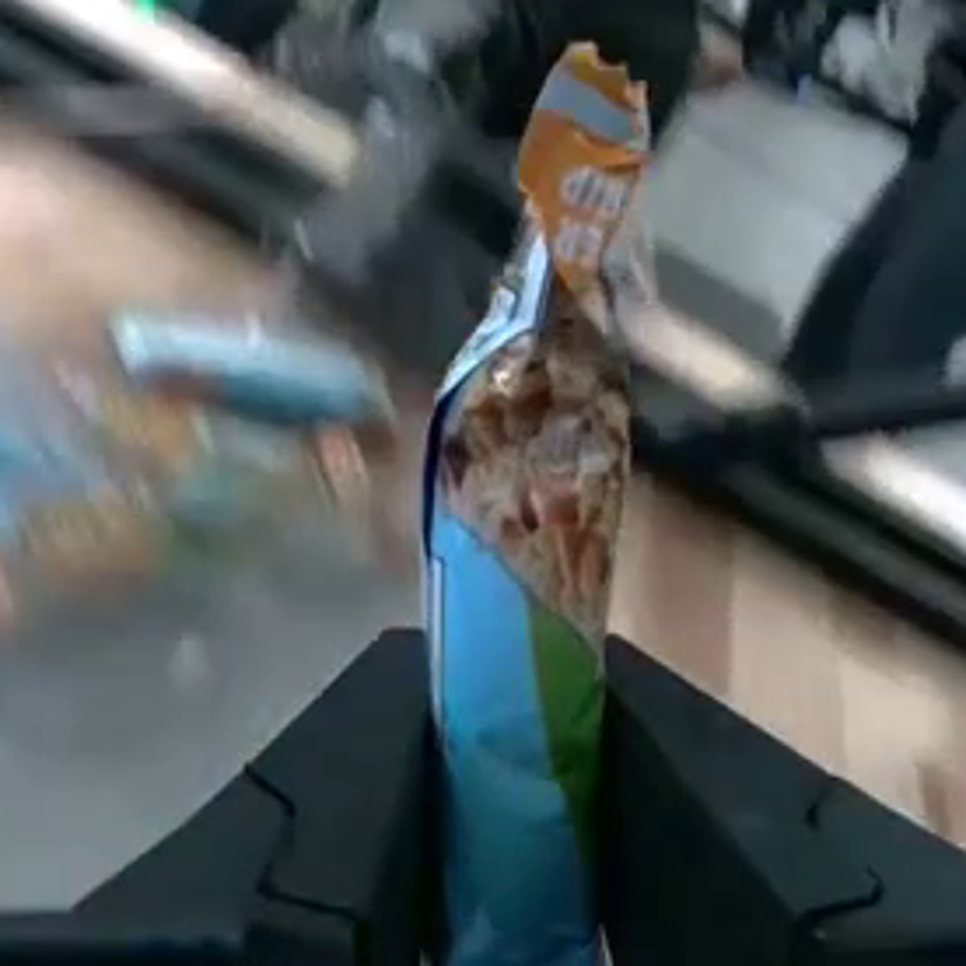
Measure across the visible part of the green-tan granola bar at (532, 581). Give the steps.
Real size ~ 1.5 cm
Edges: (426, 579), (611, 583)
Apparent size = sqrt((611 - 426)**2 + (583 - 579)**2) = 185 px
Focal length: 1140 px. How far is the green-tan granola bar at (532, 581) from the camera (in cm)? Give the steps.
Distance = focal length * real size / apparent size = 1140 * 1.5 / 185 = 9.2 cm
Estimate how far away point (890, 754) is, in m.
0.459
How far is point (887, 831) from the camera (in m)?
0.068
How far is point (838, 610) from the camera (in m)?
0.524
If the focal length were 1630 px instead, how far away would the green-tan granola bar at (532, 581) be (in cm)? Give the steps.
Distance = focal length * real size / apparent size = 1630 * 1.5 / 185 = 13.2 cm
